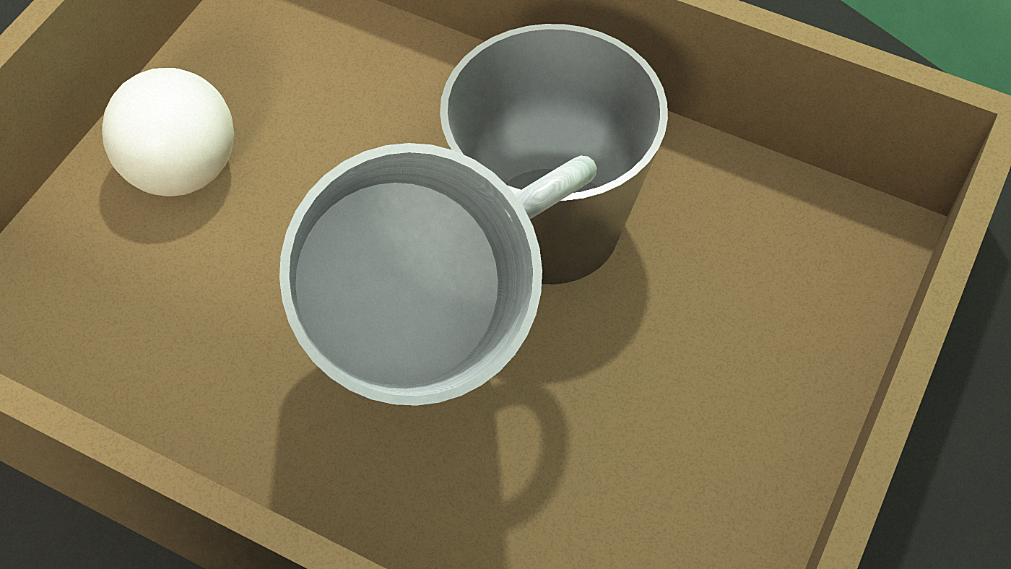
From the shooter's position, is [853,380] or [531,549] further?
[853,380]

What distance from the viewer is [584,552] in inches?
19.58

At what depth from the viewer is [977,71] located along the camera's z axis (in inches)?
42.10

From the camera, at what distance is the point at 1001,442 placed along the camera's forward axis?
1.717ft

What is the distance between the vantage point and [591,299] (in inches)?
21.96

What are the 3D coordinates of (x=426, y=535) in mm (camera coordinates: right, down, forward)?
(-31, 98, 501)

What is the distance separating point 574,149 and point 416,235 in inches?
4.51

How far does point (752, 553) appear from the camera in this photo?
19.55 inches

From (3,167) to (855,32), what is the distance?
0.409 metres

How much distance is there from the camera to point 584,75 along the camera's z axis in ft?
1.793

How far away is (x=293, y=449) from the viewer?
521 millimetres

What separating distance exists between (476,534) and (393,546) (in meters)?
0.033

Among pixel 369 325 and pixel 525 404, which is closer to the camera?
pixel 369 325

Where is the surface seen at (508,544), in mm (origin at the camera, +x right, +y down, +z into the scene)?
(1, 101, 499)

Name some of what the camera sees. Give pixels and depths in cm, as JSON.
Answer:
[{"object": "mug", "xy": [417, 270], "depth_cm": 49.4}]

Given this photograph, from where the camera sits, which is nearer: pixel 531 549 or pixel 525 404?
pixel 531 549

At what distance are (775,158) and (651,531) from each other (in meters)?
0.195

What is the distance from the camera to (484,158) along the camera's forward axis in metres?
0.563
